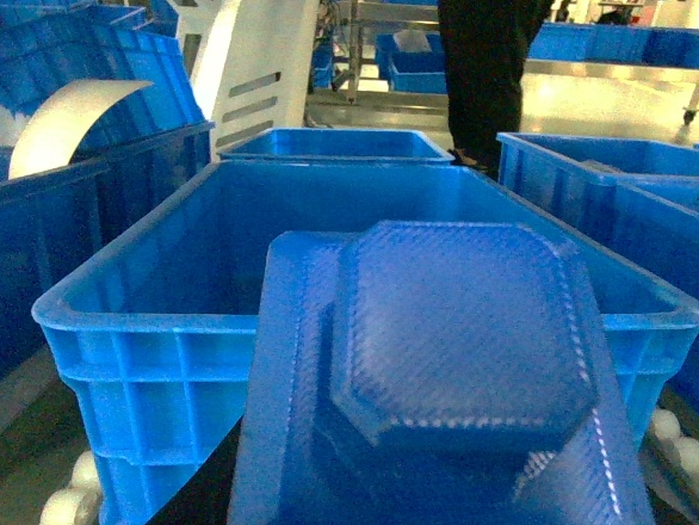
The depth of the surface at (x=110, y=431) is 22.8 cm.
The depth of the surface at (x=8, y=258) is 42.9 cm.
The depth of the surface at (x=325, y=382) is 6.7 cm.
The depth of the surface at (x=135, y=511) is 25.2 cm.
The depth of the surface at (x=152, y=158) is 73.3 cm.
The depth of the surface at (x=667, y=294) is 24.9 cm.
